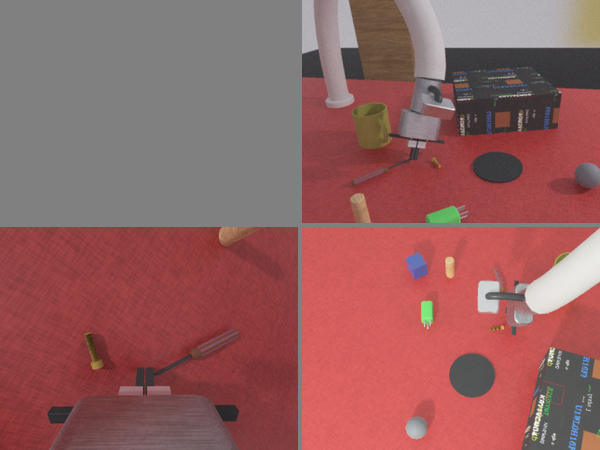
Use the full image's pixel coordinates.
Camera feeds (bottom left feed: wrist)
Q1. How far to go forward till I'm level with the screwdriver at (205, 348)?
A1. The fingertips would draw level with the screwdriver at (205, 348) after a forward move of 2.5cm.

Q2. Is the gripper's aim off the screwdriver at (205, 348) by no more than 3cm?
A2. No.

